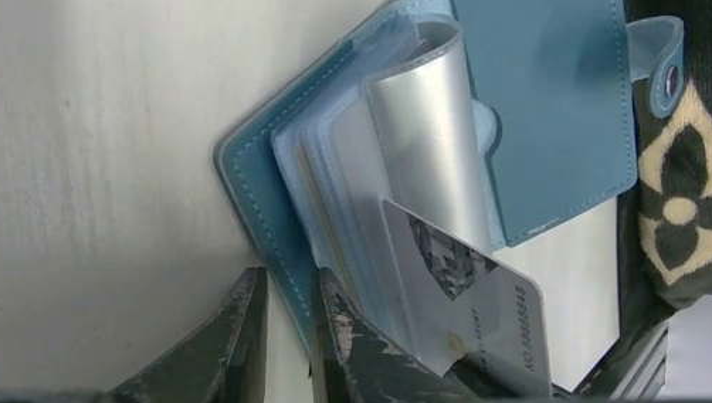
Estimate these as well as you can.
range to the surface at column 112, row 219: 11.7 centimetres
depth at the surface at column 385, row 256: 16.3 centimetres
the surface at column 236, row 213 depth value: 14.4 centimetres
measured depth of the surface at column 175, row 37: 12.5 centimetres
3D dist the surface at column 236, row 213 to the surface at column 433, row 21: 7.5 centimetres
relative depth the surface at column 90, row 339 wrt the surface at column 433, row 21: -5.4 centimetres
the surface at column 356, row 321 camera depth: 10.5 centimetres
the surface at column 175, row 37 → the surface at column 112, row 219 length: 4.0 centimetres
